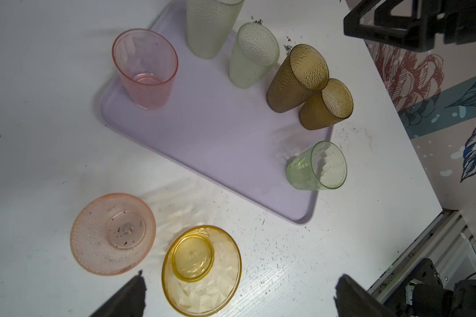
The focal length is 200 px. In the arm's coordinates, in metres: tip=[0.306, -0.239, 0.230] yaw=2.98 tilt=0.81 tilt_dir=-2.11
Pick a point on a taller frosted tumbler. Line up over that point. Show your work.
Taller frosted tumbler: at (212, 13)
Spot straight below the gripper: (183, 248)
Error right in the picture ≈ 0.006 m
Error up in the picture ≈ 0.287 m
Picture right, in the arm's axes = (cos(yaw), sin(yaw)) = (cos(2.98), sin(2.98)) = (-0.987, 0.161)
Picture up, in the arm's axes = (-sin(yaw), cos(yaw)) = (-0.161, -0.987)
Move = error right · picture right + error up · picture up = 0.006 · (-0.987, 0.161) + 0.287 · (-0.161, -0.987) = (-0.052, -0.282) m
New position = tip + move = (0.306, -0.239) + (-0.052, -0.282) = (0.254, -0.521) m
Distance to move = √((-0.052)² + (-0.282)²) = 0.287 m
Already lined up (within 0.02 m)? 0.287 ≥ 0.02, so no
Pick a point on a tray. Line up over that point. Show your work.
Tray: at (216, 129)
Spot straight below the gripper: (183, 248)
Error right in the picture ≈ 0.042 m
Error up in the picture ≈ 0.179 m
Picture right, in the arm's axes = (cos(yaw), sin(yaw)) = (cos(2.98), sin(2.98)) = (-0.987, 0.161)
Picture up, in the arm's axes = (-sin(yaw), cos(yaw)) = (-0.161, -0.987)
Move = error right · picture right + error up · picture up = 0.042 · (-0.987, 0.161) + 0.179 · (-0.161, -0.987) = (-0.070, -0.170) m
New position = tip + move = (0.306, -0.239) + (-0.070, -0.170) = (0.236, -0.409) m
Distance to move = √((-0.070)² + (-0.170)²) = 0.184 m
Already lined up (within 0.02 m)? 0.184 ≥ 0.02, so no
